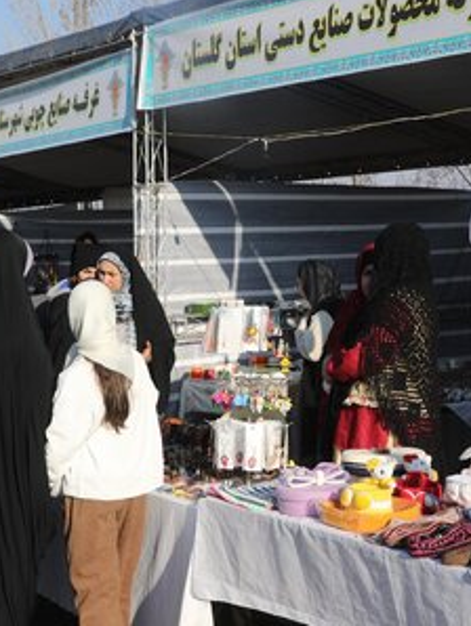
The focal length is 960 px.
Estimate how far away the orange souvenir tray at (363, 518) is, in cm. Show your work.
Edges: (320, 518), (421, 514)
True size ≈ 29.4 cm
Size in pixels = √((421 − 320)² + (518 − 514)²) = 101 px
Distance = focal length × true size / size in pixels = 960 × 29.4 / 101 = 279.4 cm
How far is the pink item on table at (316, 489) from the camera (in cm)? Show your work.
Edges: (275, 482), (347, 482)
True size ≈ 22.5 cm
Size in pixels = 347 − 275 = 72 px
Distance = focal length × true size / size in pixels = 960 × 22.5 / 72 = 300.0 cm
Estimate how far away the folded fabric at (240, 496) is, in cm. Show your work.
Edges: (206, 493), (275, 494)
True size ≈ 23.1 cm
Size in pixels = √((275 − 206)² + (494 − 493)²) = 69 px
Distance = focal length × true size / size in pixels = 960 × 23.1 / 69 = 321.4 cm
